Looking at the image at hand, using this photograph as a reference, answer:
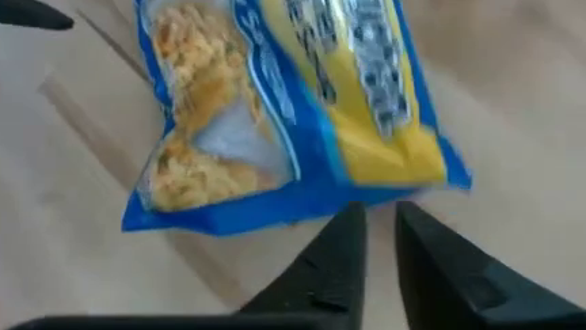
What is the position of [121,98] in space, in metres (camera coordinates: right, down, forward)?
(-0.084, -0.033, 0.229)

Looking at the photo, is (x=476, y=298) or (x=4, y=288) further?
(x=4, y=288)

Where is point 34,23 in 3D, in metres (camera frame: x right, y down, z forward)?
(-0.095, -0.052, 0.174)

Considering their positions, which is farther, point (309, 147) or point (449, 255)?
point (309, 147)

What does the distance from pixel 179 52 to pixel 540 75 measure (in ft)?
0.46

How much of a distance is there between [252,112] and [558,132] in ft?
0.37

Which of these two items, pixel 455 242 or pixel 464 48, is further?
pixel 464 48

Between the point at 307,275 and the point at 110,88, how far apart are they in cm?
19.5

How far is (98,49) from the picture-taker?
0.785ft

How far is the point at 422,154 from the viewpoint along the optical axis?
133mm

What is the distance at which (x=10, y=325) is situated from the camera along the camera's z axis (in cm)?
23.4

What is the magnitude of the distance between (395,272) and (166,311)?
0.337 feet

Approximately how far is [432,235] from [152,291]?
15.8 cm

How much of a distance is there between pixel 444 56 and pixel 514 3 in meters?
0.04

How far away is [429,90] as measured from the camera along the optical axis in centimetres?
17.4

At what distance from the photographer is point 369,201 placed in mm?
155

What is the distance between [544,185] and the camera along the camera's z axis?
154mm

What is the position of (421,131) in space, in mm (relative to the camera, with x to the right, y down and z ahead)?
(40, -11, 135)

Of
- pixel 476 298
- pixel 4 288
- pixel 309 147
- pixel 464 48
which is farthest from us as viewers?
pixel 4 288

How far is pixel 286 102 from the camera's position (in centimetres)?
15.4

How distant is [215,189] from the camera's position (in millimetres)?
159

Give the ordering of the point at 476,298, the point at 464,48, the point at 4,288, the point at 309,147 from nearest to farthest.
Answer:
the point at 476,298 < the point at 309,147 < the point at 464,48 < the point at 4,288

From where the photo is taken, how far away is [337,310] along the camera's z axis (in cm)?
5.8
